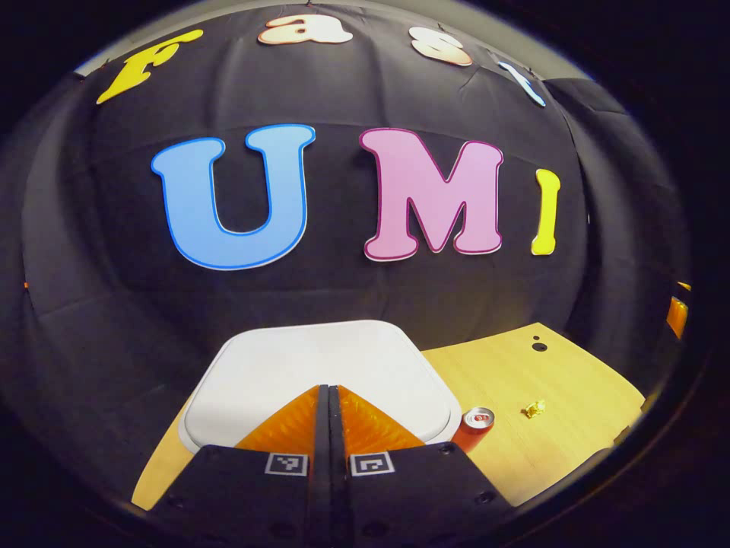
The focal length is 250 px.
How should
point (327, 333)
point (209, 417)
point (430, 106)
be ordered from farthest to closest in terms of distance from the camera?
point (430, 106) → point (327, 333) → point (209, 417)

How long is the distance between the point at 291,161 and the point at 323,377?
0.40 m

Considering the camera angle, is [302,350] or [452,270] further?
[452,270]

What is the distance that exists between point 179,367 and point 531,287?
1.13m

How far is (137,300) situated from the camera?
0.40 m

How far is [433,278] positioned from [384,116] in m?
0.42

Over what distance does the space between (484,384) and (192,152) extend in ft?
2.88

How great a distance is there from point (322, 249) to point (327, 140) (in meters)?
0.24

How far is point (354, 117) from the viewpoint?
0.38 metres

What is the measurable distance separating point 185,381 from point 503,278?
39.94 inches

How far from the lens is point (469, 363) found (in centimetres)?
61.0

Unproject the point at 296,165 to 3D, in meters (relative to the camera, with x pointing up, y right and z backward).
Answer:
(0.226, -0.116, -0.391)

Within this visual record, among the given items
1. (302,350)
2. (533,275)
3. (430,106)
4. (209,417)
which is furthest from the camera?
(533,275)

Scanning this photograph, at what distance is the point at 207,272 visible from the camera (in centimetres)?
42.4

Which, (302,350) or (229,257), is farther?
(229,257)

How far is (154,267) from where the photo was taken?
384mm

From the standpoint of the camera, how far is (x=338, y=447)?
2.97 inches

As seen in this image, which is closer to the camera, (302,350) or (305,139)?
(302,350)

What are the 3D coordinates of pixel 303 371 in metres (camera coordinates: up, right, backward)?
(-0.100, -0.053, -0.198)

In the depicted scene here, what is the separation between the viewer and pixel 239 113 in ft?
1.04

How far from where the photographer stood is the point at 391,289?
21.80 inches

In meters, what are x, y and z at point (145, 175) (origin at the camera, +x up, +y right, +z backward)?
(0.237, -0.425, -0.297)

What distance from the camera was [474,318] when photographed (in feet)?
2.18
